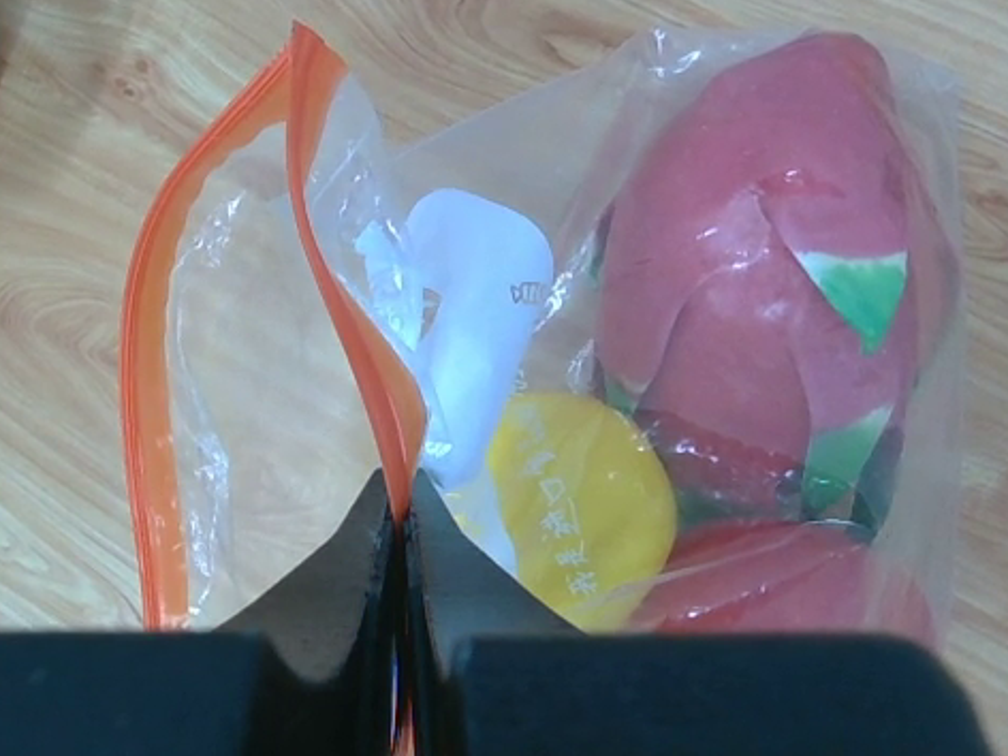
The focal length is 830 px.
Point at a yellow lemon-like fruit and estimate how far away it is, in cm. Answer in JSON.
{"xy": [584, 492], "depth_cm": 21.5}
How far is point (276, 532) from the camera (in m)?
0.32
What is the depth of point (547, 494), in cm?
21.4
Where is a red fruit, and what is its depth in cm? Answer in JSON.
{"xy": [737, 577], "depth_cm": 22.1}
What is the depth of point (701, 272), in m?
0.20
